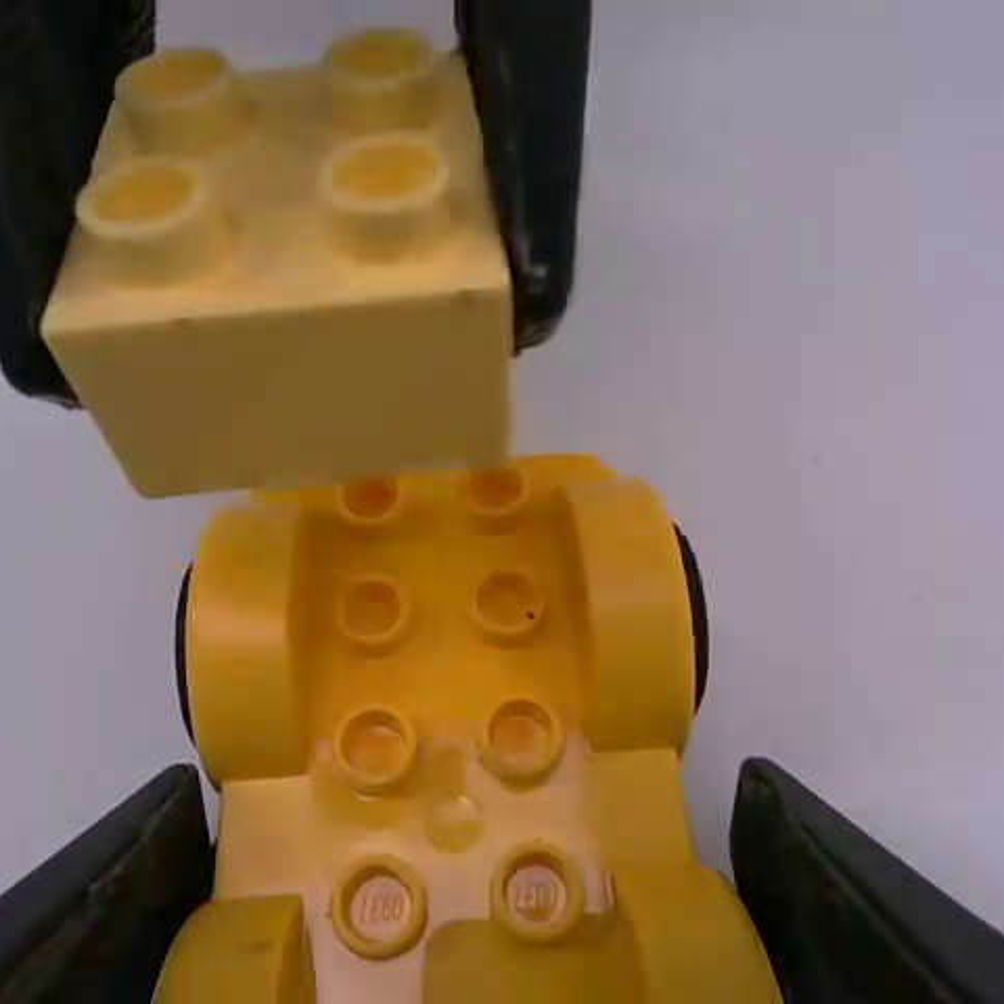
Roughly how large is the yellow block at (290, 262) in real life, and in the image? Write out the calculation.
Real span ≈ 3.3 cm
Edge pixels: (57, 284), (501, 243)
Span in the image = sqrt((501 - 57)^2 + (284 - 243)^2) = 446 px
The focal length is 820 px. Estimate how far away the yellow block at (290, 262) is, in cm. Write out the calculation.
Depth = focal length * real span / span in the image = 820 * 3.3 / 446 = 6.1 cm
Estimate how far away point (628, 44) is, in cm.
20.6
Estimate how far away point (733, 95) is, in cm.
19.4
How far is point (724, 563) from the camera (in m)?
0.131
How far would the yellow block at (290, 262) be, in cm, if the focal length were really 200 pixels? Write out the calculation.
Depth = focal length * real span / span in the image = 200 * 3.3 / 446 = 1.5 cm
